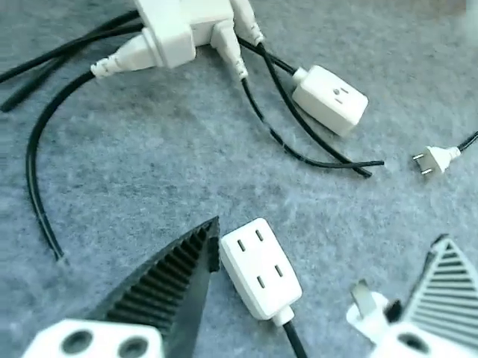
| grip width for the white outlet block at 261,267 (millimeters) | 32 |
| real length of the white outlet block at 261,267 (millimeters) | 56 |
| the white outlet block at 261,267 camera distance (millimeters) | 183 |
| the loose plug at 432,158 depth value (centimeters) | 25.4 |
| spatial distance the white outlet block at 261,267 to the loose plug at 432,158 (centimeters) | 16.4 |
